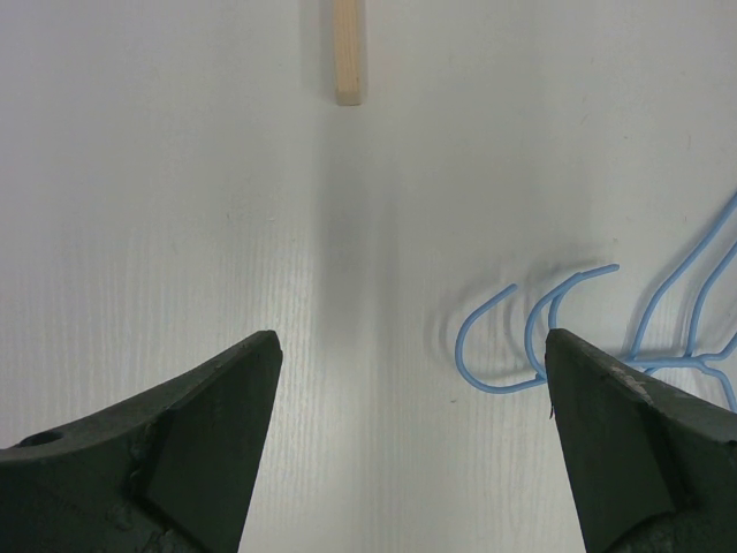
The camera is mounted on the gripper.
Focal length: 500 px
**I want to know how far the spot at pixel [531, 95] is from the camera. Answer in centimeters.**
approx. 27 cm

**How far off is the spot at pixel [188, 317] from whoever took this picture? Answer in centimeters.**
approx. 27 cm

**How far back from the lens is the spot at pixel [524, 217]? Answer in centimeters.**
approx. 27 cm

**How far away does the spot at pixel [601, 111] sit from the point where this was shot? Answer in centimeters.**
approx. 27 cm

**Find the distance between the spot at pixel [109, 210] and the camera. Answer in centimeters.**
approx. 27 cm

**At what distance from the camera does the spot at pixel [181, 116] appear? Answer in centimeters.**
approx. 27 cm

